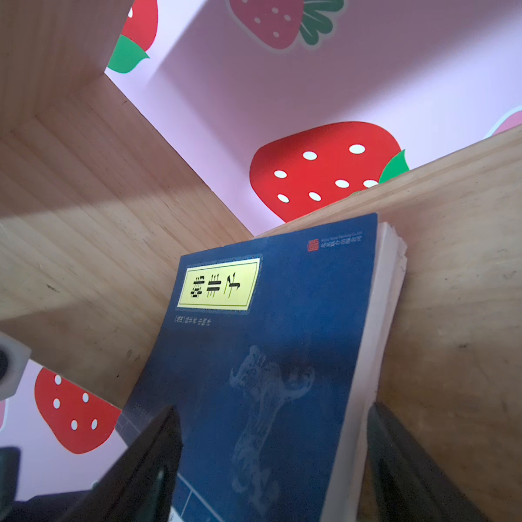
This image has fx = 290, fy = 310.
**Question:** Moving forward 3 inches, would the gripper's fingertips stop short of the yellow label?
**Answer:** Yep

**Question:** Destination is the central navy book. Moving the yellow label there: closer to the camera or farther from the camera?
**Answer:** Closer

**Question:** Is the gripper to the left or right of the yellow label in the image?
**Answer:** Right

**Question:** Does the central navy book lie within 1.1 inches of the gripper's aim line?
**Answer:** Yep

